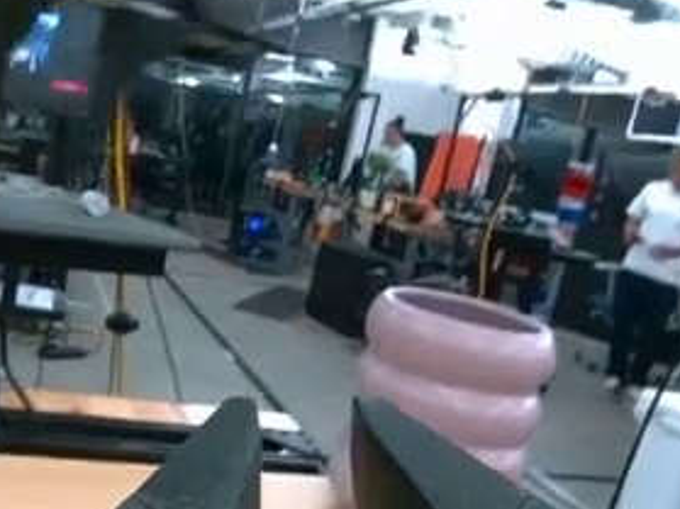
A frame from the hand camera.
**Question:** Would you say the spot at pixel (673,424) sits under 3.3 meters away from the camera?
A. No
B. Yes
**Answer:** B

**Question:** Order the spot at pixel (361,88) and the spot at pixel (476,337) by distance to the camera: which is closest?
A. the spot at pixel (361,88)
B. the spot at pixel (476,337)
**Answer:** B

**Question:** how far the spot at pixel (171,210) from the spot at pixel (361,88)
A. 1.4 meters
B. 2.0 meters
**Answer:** A

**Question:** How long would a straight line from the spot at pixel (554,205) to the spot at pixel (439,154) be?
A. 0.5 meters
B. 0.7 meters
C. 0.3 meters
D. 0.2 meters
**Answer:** B

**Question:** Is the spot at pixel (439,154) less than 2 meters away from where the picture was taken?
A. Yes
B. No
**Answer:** B

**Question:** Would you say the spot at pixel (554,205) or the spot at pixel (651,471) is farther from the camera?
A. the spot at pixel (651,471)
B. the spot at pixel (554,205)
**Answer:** B

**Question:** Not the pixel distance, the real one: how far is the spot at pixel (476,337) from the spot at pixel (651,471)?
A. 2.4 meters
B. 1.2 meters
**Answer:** A

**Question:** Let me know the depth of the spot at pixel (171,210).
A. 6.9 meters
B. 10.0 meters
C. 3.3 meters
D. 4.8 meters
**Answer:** D

